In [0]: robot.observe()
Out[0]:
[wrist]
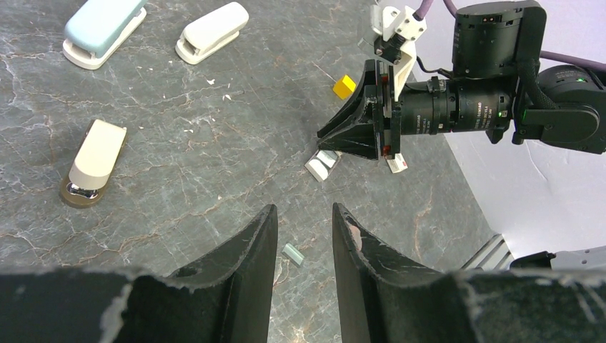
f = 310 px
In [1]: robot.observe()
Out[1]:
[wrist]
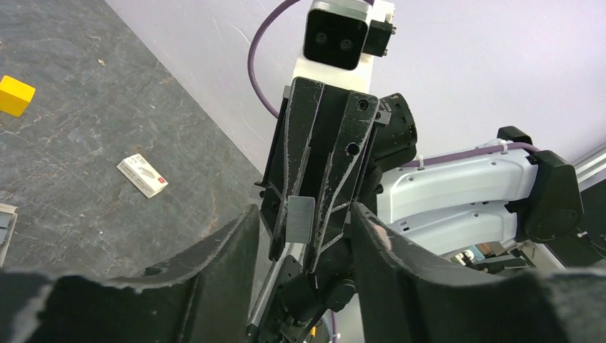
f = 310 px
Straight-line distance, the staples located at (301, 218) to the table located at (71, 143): 335 millimetres.
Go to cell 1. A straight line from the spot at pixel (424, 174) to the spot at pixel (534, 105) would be 445 millimetres long.
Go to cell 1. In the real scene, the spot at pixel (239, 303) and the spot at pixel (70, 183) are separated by 312 millimetres, point to point.
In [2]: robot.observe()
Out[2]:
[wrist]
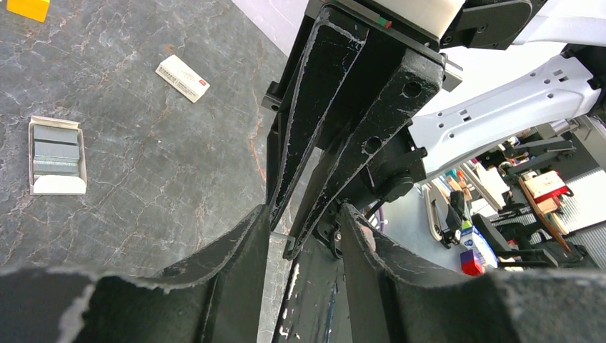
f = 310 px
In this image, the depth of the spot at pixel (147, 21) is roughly 391 millimetres.
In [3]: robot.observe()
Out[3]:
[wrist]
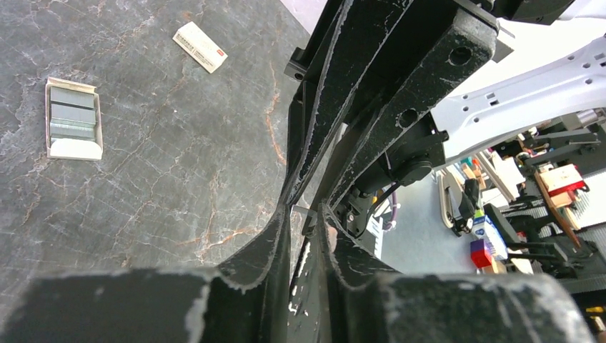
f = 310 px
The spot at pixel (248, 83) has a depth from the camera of 406 millimetres.
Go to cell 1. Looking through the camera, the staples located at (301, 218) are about 149 millimetres away.
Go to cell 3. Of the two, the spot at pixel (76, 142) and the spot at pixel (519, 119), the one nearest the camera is the spot at pixel (76, 142).
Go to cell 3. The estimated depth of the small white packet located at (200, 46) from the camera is 348 millimetres.
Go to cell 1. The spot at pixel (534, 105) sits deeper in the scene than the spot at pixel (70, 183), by 296 millimetres.
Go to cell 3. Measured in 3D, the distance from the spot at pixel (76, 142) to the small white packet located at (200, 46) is 187 millimetres.
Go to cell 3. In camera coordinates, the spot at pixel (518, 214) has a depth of 3298 millimetres.
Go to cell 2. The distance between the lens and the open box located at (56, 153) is 226 millimetres.
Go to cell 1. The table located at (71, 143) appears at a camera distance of 347 millimetres.
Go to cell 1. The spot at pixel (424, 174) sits 341 millimetres from the camera.
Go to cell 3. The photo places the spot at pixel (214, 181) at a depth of 303 millimetres.
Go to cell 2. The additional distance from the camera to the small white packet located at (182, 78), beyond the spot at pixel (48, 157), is 140 millimetres.
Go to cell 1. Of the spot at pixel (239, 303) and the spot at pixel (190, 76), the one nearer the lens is the spot at pixel (239, 303).
